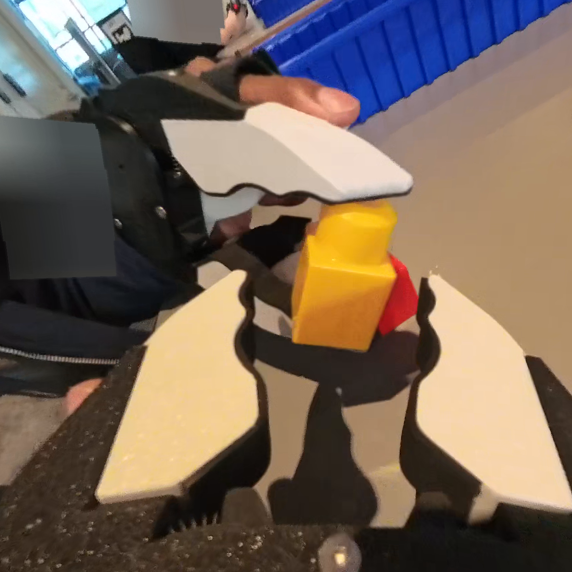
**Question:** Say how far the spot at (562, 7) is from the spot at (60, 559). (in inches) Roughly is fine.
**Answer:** 25 inches

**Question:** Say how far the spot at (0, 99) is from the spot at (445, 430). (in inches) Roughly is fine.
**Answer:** 142 inches

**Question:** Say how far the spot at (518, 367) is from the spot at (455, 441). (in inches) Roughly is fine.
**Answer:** 1 inch

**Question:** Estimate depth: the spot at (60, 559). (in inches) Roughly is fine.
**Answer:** 2 inches

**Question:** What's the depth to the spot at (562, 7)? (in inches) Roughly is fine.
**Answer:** 17 inches

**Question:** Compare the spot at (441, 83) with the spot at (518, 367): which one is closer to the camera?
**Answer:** the spot at (518, 367)

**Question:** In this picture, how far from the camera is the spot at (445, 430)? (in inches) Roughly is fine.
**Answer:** 3 inches

